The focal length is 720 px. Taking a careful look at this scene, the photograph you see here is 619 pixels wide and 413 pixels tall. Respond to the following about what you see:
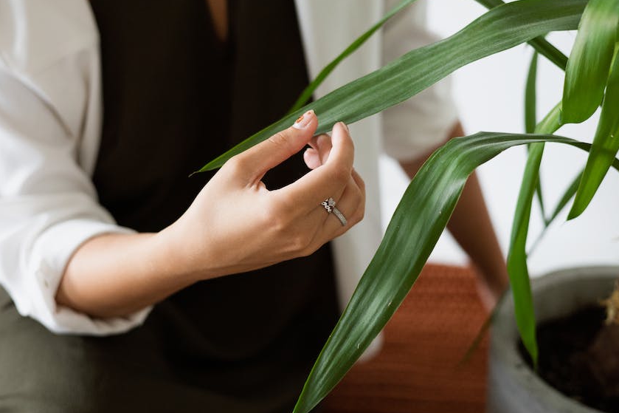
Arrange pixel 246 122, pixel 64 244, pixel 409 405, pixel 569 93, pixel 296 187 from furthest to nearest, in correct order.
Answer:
1. pixel 409 405
2. pixel 246 122
3. pixel 64 244
4. pixel 296 187
5. pixel 569 93

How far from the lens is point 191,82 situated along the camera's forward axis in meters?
0.86

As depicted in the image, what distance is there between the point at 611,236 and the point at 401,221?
125 cm

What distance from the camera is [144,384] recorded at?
0.76m

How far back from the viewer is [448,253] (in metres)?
1.58

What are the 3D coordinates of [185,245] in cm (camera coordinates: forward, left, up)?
(57, 10, -3)

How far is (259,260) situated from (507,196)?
45.6 inches

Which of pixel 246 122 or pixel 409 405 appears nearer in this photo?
pixel 246 122

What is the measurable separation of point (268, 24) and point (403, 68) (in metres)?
0.42

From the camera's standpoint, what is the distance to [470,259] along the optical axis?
3.50ft

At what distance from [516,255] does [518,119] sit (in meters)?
1.07

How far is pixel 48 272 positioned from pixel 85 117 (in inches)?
7.8

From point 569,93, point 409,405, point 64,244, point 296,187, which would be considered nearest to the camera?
point 569,93

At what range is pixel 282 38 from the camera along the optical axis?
86 centimetres

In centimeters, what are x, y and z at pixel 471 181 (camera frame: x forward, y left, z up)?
(98, -22, 3)

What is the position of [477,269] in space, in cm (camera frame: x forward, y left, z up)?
(107, -25, -9)

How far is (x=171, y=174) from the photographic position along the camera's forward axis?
0.86 meters

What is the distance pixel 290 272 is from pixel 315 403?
0.54 metres

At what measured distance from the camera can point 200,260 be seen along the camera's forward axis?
567 mm

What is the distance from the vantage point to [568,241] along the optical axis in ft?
5.09

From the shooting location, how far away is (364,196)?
21.6 inches

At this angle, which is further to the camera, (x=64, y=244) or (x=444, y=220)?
(x=64, y=244)

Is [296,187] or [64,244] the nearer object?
[296,187]
